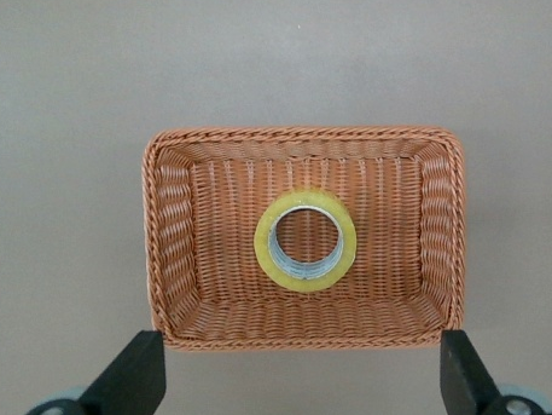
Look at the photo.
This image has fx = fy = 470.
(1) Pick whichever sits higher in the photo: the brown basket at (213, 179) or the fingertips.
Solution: The brown basket at (213, 179)
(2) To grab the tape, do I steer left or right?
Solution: Left
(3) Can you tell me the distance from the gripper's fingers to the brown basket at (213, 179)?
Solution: 414 mm
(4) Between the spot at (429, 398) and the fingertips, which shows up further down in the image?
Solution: The spot at (429, 398)
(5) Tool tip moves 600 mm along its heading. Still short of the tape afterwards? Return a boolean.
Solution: False
